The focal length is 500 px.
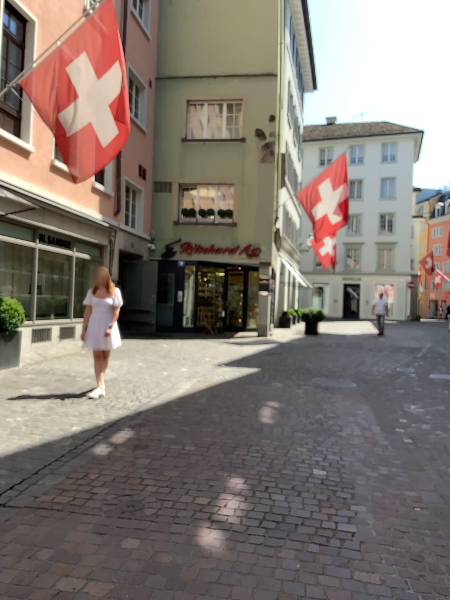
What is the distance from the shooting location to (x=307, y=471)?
394cm

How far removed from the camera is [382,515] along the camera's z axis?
3201 mm

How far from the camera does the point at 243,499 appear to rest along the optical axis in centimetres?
334

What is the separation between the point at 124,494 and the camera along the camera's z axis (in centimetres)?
335

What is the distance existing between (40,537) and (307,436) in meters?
2.80

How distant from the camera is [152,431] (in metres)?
4.84

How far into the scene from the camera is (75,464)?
12.8 ft

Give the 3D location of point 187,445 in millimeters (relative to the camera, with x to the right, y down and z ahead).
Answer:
(-342, 1308, 4469)

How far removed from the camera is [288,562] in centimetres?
255

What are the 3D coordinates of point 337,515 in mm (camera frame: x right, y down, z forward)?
(699, 1362, 3148)

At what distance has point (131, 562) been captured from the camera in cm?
250

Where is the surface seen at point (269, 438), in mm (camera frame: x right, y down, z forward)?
(413, 1326, 4758)

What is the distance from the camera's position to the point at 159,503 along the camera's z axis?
321cm

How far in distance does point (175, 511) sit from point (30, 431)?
7.09 feet
